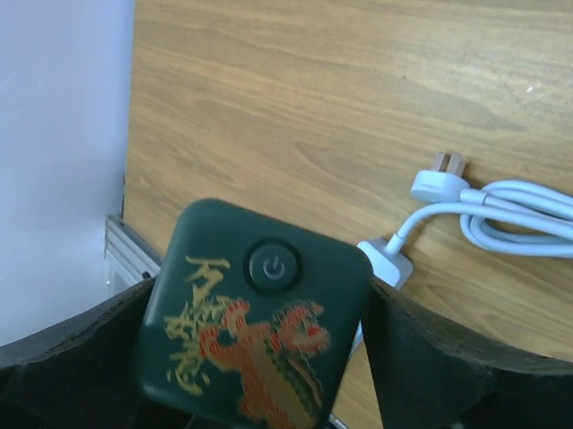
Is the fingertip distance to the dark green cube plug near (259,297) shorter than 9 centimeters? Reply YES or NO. YES
